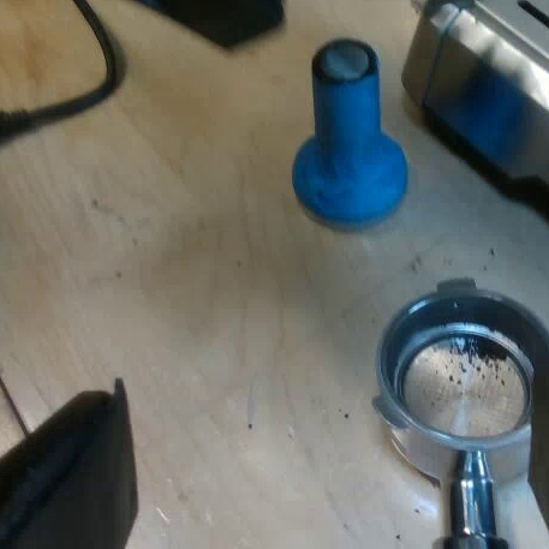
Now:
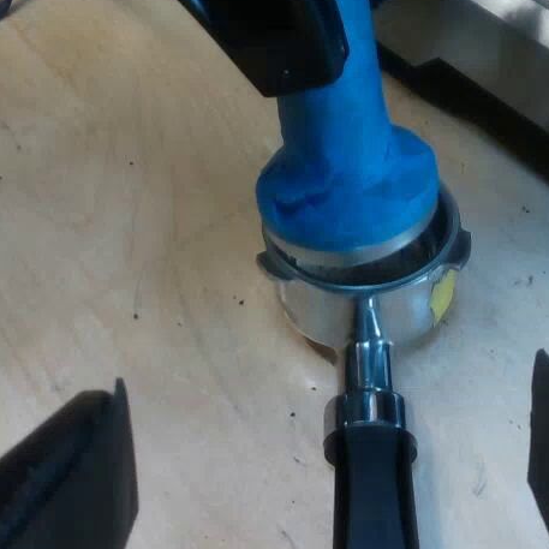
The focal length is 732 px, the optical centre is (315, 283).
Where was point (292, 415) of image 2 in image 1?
[397, 537]
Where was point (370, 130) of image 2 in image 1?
moved
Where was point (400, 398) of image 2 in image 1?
[505, 543]
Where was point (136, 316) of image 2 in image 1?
[250, 425]
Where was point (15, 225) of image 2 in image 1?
[135, 324]
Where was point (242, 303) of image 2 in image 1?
[347, 416]
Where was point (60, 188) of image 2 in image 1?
[175, 286]
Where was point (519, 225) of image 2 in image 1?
out of view
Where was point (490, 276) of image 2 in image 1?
out of view
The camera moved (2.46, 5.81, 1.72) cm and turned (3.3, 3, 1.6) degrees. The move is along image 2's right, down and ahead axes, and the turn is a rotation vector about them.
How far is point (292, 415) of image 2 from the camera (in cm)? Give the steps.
In image 1: (397, 537)
Lens distortion: small
Corrected for the turn = (397, 537) rotated by (-3.3, -3, -1.6) degrees = (368, 582)
Disparity in y = 582 - 415 = 167 px
Pixels from centre = 582 - 283 = 299 px
Depth = (focal length * move down - pixels from centre * move ahead) / disparity = (732 * 5.81 - 299 * 1.72) / 167 = (4252.92 - 514.28) / 167 = 3738.64 / 167 = 22.4 cm
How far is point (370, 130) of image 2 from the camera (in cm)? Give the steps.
In image 1: it moved, so can't triangulate
Depth: about 18.2 cm
